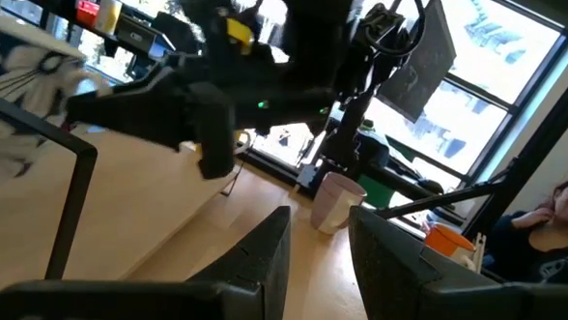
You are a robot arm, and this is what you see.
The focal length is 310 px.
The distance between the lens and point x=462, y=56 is 3006 mm.
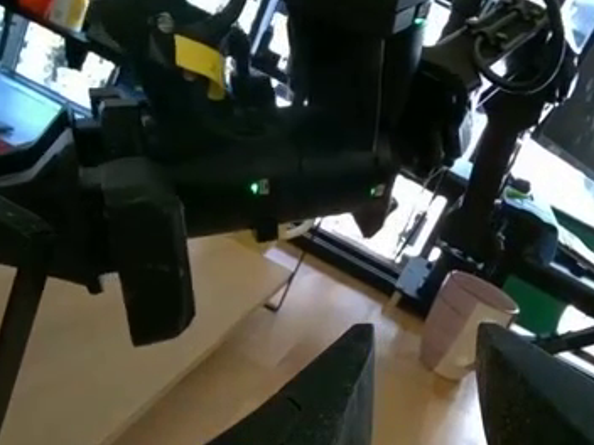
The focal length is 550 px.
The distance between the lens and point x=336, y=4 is 213 mm.
